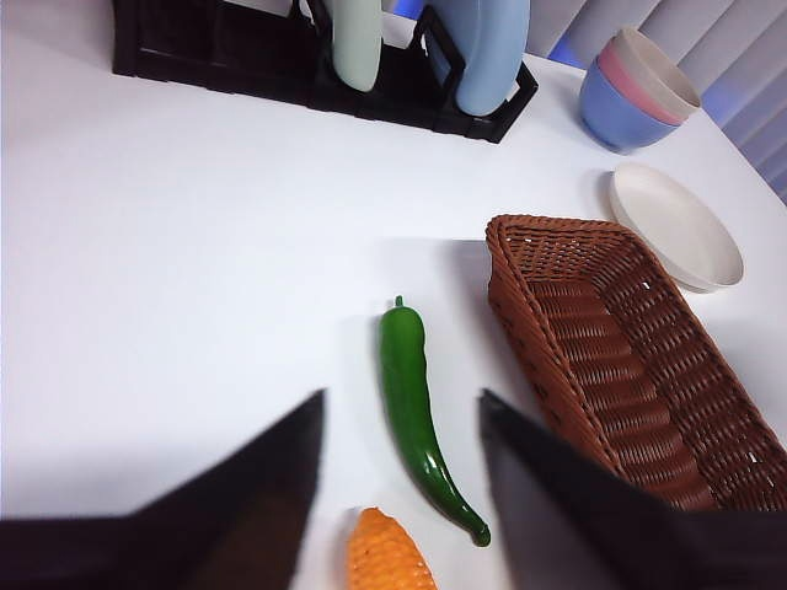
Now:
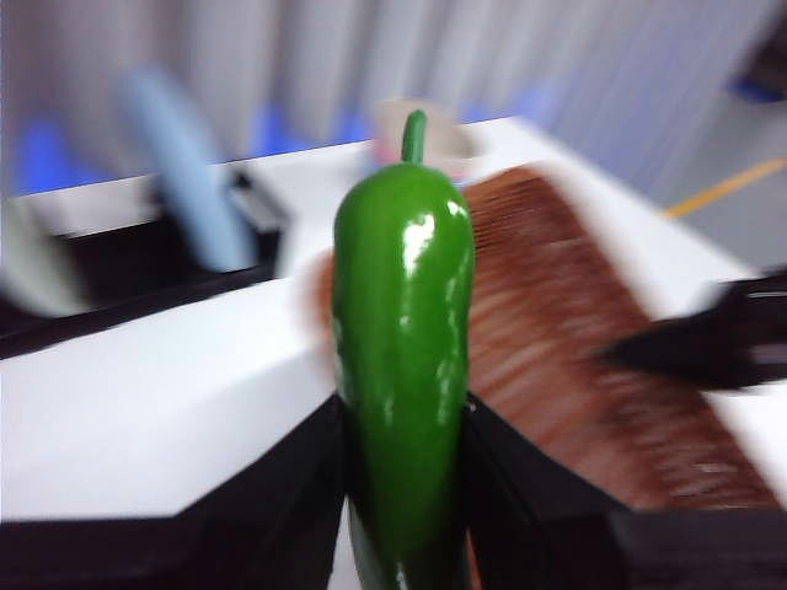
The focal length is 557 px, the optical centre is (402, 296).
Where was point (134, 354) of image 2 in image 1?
[388, 150]
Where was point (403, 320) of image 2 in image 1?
moved
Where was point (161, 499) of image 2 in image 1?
[401, 261]
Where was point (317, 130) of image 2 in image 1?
[548, 42]
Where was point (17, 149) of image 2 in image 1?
out of view
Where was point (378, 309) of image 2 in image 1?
moved
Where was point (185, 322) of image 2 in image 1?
[426, 145]
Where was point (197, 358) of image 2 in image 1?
[433, 175]
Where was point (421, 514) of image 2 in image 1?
moved
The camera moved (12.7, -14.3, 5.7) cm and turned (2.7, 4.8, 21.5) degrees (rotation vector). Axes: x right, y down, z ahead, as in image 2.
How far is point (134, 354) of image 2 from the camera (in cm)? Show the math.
In image 1: (388, 150)
Lens distortion: small
Corrected for the turn = (388, 150) rotated by (-2.7, -4.8, -21.5) degrees = (295, 200)
Parallax in x = 295 - 134 = 161 px
Pixels from centre = 295 - 402 = -107 px
Depth = (focal length * move right - pixels from centre * move ahead) / parallax = (557 * 12.7 - (-107) * 5.7) / 161 = (7073.9 - (-609.9)) / 161 = 7683.8 / 161 = 47.7 cm
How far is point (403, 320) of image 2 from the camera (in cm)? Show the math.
In image 1: it moved, so can't triangulate
Depth by eye ≈ 10.1 cm
